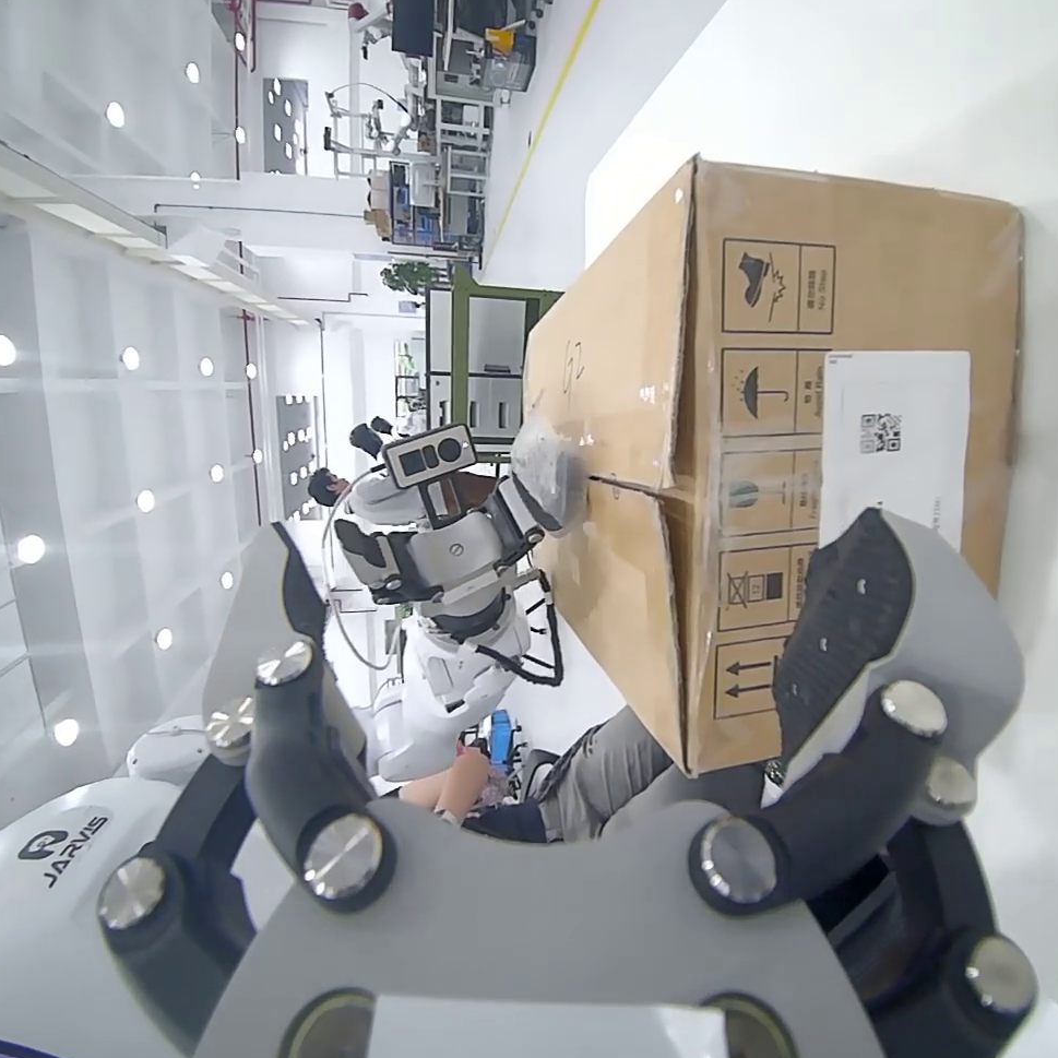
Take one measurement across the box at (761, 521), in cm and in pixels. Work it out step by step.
Real size ≈ 23.2 cm
Opposite edges: (746, 761), (784, 172)
Size in the image = √((784 − 746)² + (761 − 172)²) = 590 px
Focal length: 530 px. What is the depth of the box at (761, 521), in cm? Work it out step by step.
Distance = focal length × real size / size in the image = 530 × 23.2 / 590 = 20.8 cm
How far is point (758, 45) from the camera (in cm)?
38.9
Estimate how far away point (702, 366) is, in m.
0.19
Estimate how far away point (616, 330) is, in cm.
25.8
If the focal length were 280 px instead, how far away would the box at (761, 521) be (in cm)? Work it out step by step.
Distance = focal length × real size / size in the image = 280 × 23.2 / 590 = 11.0 cm
